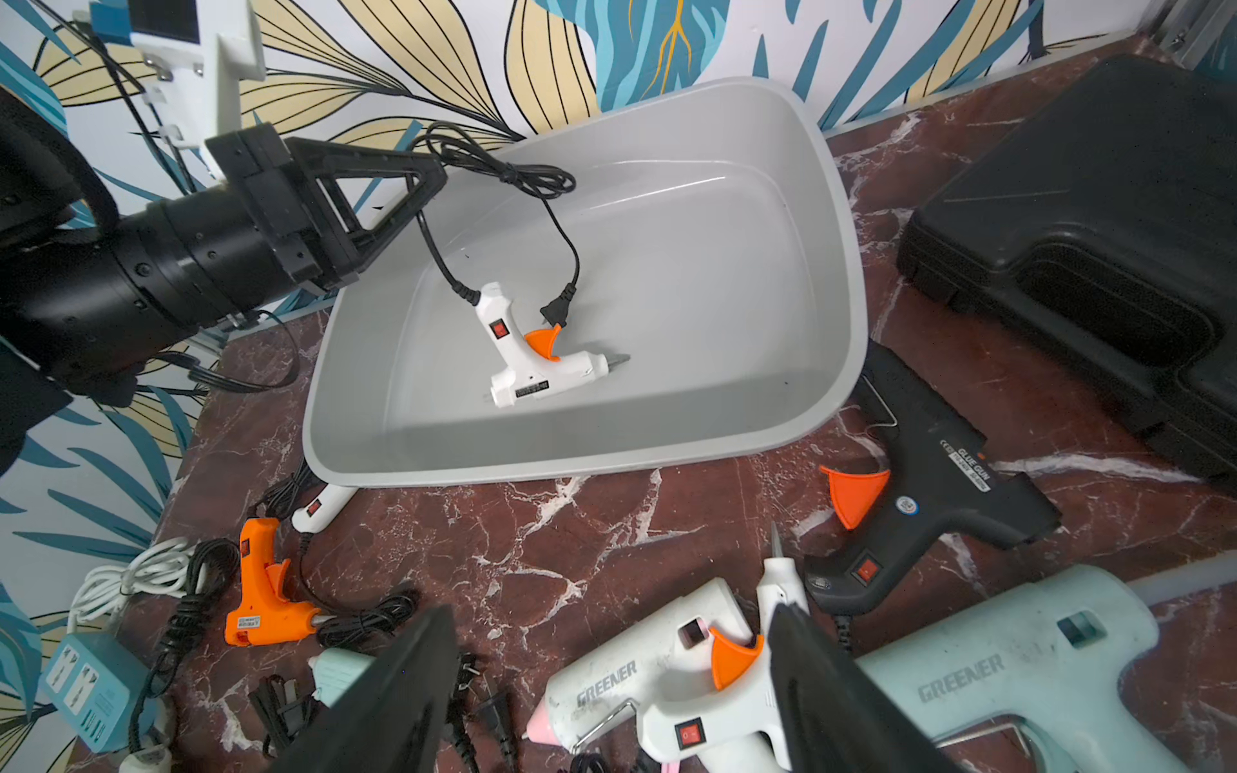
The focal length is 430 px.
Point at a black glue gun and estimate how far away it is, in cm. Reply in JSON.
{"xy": [942, 492], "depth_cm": 26.3}
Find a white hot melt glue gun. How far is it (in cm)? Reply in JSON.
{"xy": [538, 374], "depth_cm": 35.1}
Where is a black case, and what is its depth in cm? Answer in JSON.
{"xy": [1080, 237], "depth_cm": 26.5}
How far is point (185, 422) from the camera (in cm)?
65.6
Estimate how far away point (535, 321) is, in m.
0.464
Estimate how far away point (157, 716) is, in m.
0.412
